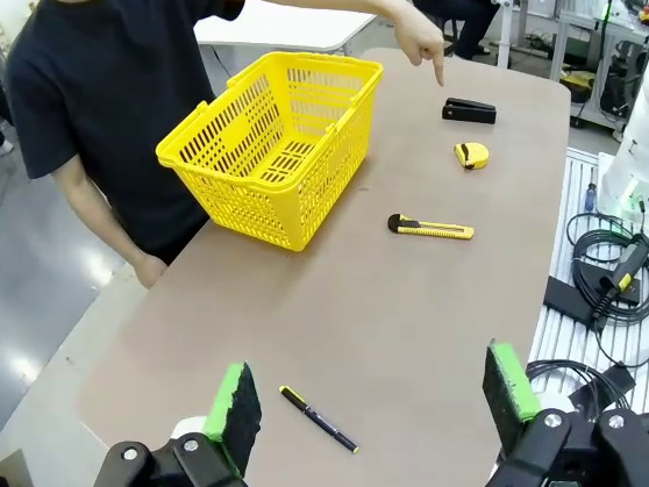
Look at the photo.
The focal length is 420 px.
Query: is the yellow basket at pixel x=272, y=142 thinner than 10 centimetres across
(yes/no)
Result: no
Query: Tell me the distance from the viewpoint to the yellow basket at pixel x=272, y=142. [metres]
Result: Close to 0.852 metres.
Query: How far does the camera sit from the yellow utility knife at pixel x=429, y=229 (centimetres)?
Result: Approximately 68.7 centimetres.
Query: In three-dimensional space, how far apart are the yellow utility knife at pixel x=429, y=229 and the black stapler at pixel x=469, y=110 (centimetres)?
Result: My estimate is 34.6 centimetres.
